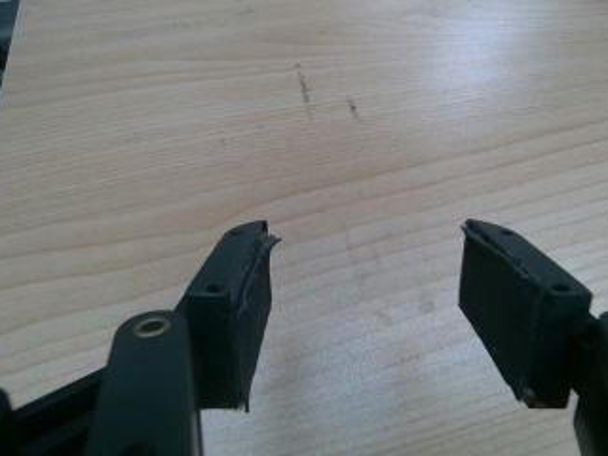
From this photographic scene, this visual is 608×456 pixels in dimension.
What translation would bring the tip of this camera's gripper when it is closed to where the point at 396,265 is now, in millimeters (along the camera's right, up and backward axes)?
(19, -8, -41)

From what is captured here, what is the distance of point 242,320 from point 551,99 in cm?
19.2

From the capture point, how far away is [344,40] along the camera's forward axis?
0.730 ft

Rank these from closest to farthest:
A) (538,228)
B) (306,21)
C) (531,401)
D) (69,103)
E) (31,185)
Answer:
(531,401)
(538,228)
(31,185)
(69,103)
(306,21)

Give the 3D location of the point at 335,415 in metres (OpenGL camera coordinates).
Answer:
(0.010, -0.059, -0.128)

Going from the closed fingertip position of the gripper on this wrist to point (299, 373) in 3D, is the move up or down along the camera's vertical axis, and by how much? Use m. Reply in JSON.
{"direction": "down", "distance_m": 0.041}

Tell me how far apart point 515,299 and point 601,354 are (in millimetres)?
17

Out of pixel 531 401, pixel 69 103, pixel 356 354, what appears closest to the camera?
pixel 531 401

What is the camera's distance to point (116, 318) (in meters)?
0.149

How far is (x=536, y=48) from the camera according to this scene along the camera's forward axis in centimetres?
21.3

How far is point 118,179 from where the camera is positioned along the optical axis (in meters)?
0.181

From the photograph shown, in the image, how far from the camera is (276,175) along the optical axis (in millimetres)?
178

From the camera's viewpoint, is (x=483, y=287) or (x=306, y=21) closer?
(x=483, y=287)

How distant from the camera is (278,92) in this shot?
20.4 cm

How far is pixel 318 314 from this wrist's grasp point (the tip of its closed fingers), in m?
0.043

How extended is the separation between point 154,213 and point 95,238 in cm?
2.4

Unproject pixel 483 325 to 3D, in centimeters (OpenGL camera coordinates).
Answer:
(4.1, -2.2, -9.1)

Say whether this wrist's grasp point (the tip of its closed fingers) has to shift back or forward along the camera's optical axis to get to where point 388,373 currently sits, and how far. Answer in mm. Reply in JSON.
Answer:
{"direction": "forward", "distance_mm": 22}

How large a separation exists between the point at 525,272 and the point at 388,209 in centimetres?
9.2

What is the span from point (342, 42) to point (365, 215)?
11.1 centimetres

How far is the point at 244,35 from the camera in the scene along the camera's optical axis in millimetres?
229

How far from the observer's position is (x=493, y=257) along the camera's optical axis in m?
0.086

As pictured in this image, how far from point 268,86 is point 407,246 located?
10.9cm

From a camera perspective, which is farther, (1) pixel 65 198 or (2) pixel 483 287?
(1) pixel 65 198

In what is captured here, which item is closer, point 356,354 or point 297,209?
point 356,354

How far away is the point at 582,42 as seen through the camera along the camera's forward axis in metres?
0.214

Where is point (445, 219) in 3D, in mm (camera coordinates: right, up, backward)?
(57, 3, -162)
